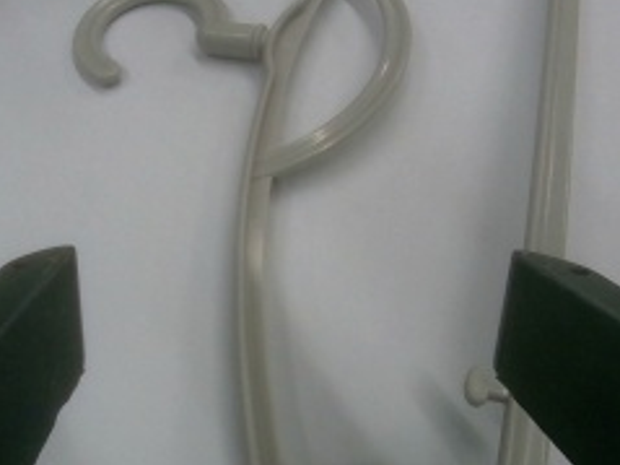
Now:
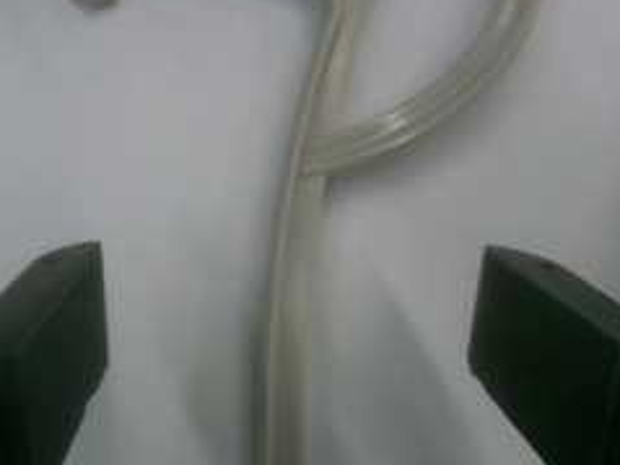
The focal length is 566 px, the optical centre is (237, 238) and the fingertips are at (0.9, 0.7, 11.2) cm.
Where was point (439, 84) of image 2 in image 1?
[347, 110]
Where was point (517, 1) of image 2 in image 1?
[393, 55]
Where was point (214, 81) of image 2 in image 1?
[190, 129]
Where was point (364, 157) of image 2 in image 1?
[299, 161]
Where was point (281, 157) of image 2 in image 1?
[240, 170]
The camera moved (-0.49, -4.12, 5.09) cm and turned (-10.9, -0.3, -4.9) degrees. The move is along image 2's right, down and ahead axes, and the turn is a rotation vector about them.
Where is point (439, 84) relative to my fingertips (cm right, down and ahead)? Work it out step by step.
Match in image 1: (347, 110)
Lens distortion: small
Without the rotation = (347, 110) rotated by (10.9, 0.3, 4.9) degrees = (373, 1)
Shift in y = 1 − 84 = -83 px
Pixels from centre = 1 − 238 = -237 px
Depth = (focal length × move down − pixels from centre × move ahead) ÷ shift = (566 × (-4.12) − (-237) × 5.09) ÷ (-83) = (-2331.92 − (-1206.33)) ÷ (-83) = -1125.59 ÷ (-83) = 13.6 cm
Right of the camera = (x − centre x) × depth ÷ focal length = (439 − 237) × 13.6 ÷ 566 = 4.9 cm
Down from the camera = (y − centre y) × depth ÷ focal length = (84 − 238) × 13.6 ÷ 566 = -3.7 cm
From the fingertips = (right, down, depth) − fingertips = (4.9, -3.7, 13.6) − (0.9, 0.7, 11.2) = (4.0, -4.4, 2.4) cm
Between the fingers? no
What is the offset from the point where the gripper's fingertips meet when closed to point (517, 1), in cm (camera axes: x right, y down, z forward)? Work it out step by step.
Match in image 1: (393, 55)
Lens distortion: small
Without the rotation = (393, 55) rotated by (10.9, 0.3, 4.9) degrees = (431, -58)
Shift in x = 431 − 517 = -86 px
Pixels from centre = 431 − 237 = 194 px
Depth = (focal length × move right − pixels from centre × move ahead) ÷ shift = (566 × (-0.49) − 194 × 5.09) ÷ (-86) = (-277.34 − 987.46) ÷ (-86) = -1264.8 ÷ (-86) = 14.7 cm
Right of the camera = (x − centre x) × depth ÷ focal length = (517 − 237) × 14.7 ÷ 566 = 7.3 cm
Down from the camera = (y − centre y) × depth ÷ focal length = (1 − 238) × 14.7 ÷ 566 = -6.2 cm
From the fingertips = (right, down, depth) − fingertips = (7.3, -6.2, 14.7) − (0.9, 0.7, 11.2) = (6.4, -6.9, 3.5) cm
Between the fingers? no
